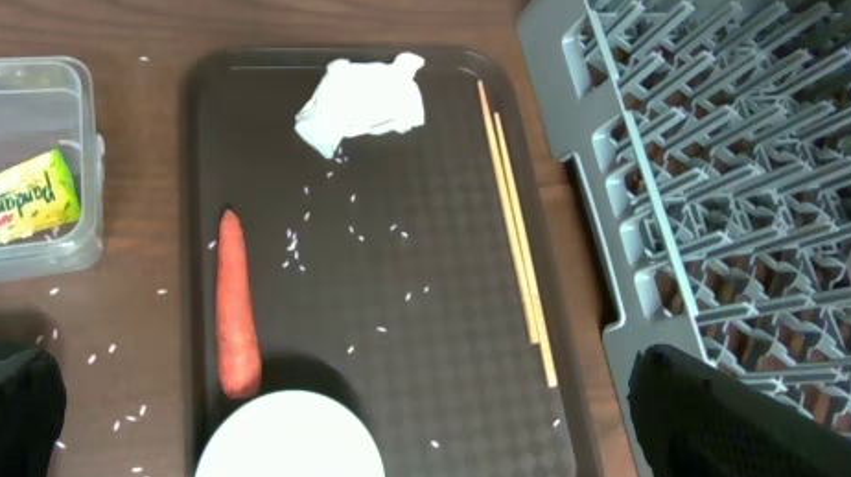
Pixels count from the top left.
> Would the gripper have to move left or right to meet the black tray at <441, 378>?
right
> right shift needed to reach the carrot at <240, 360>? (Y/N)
N
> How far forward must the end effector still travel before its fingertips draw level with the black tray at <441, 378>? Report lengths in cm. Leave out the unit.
26.9
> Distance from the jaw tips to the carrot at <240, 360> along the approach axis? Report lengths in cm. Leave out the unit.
24.0
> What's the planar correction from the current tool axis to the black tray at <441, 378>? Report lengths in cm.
7.0 right / 27.5 down
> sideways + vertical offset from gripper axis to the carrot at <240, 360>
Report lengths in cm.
7.5 left / 22.9 down
